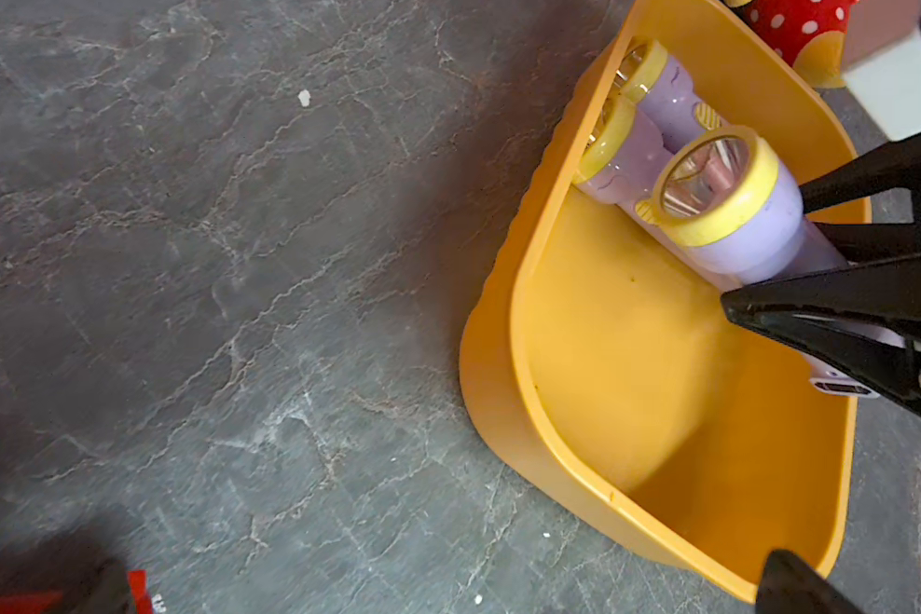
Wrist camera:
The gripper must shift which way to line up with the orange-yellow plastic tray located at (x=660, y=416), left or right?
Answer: The orange-yellow plastic tray? right.
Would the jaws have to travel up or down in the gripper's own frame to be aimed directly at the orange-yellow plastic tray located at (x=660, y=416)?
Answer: You'd move down.
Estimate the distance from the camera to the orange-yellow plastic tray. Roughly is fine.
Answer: Somewhere near 12 in.
